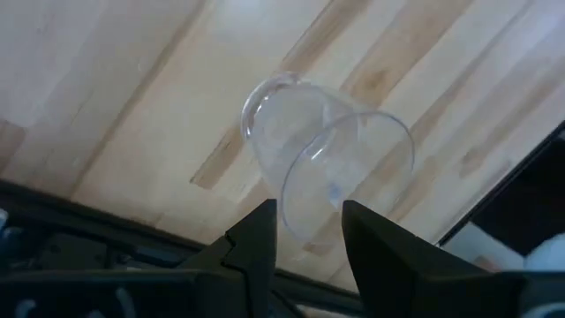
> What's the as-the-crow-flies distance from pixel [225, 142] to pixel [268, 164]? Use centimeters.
About 4.5 centimetres.
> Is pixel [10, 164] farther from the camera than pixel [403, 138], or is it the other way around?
Pixel [403, 138].
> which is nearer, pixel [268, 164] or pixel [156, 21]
Pixel [156, 21].
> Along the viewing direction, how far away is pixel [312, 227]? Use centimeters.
About 31.2 centimetres.
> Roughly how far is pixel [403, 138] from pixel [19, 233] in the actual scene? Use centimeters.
About 30.6 centimetres.
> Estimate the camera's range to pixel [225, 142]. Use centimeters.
About 23.2 centimetres.
